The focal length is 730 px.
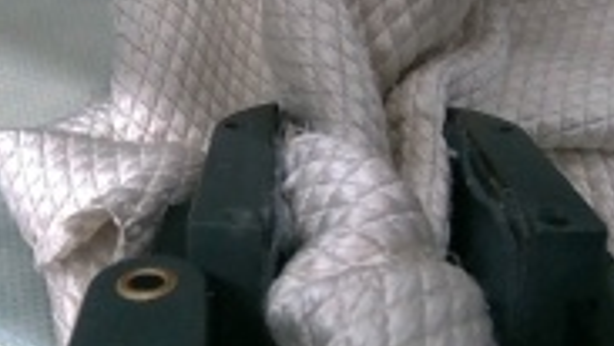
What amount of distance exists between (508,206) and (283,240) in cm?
2.3

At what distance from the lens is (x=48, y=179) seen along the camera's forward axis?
0.09 metres

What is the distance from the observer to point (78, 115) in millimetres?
112

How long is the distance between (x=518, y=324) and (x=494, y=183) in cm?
1.5

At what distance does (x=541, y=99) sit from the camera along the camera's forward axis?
100mm

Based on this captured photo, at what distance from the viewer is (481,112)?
0.298 feet

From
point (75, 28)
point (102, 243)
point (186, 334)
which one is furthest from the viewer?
point (75, 28)

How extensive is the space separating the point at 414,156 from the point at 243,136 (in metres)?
0.02

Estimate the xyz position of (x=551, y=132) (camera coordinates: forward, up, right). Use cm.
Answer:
(9.8, 0.6, 3.3)

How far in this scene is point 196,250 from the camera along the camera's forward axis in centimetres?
7.0

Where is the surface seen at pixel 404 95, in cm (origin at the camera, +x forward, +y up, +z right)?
(9.4, 1.0, 1.3)

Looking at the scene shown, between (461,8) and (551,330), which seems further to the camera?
(461,8)

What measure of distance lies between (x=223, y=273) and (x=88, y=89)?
0.245 feet

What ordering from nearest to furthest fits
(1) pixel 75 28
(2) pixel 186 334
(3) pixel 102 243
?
(2) pixel 186 334 → (3) pixel 102 243 → (1) pixel 75 28

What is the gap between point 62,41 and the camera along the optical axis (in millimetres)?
140

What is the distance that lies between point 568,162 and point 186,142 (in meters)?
0.05

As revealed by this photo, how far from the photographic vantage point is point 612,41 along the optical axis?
107 millimetres

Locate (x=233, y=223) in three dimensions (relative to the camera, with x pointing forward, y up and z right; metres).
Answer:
(0.070, -0.005, -0.007)

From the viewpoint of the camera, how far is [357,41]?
0.292ft

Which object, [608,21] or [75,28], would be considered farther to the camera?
[75,28]

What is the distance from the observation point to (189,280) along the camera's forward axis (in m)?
0.07

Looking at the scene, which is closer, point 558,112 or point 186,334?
point 186,334
